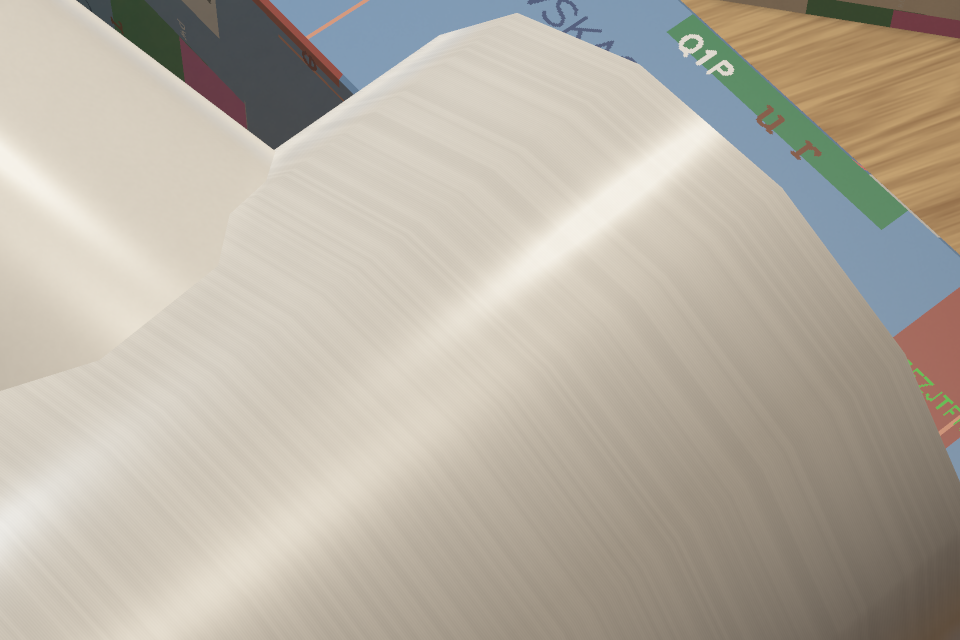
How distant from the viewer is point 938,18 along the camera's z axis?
2.207ft

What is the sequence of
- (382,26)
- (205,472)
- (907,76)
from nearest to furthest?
(205,472) → (382,26) → (907,76)

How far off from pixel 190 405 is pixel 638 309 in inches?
1.75

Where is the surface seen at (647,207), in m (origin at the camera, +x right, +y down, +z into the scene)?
(0.017, -0.011, 0.276)

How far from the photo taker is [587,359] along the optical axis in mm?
268

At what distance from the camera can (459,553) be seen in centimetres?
26.0

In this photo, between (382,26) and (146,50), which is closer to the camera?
(382,26)

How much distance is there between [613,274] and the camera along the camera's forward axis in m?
0.272

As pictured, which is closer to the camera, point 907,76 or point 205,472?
point 205,472

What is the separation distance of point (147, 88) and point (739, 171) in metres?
0.065

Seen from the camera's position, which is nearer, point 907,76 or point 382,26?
point 382,26

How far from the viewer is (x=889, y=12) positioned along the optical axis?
674mm

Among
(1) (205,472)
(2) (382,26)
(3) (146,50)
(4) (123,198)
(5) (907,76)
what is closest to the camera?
(1) (205,472)

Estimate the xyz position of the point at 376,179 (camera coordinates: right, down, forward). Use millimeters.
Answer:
(-11, -14, 284)

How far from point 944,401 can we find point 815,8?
11.61 inches

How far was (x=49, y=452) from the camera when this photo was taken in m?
0.263

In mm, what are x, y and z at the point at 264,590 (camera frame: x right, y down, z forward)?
(-20, 25, 254)

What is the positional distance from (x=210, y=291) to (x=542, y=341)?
1.35 inches

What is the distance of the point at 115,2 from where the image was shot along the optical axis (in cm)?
49.2

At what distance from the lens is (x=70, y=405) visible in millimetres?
268

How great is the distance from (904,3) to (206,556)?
445 mm

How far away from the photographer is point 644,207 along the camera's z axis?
27.6 centimetres

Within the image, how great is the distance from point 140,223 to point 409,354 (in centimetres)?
3.3
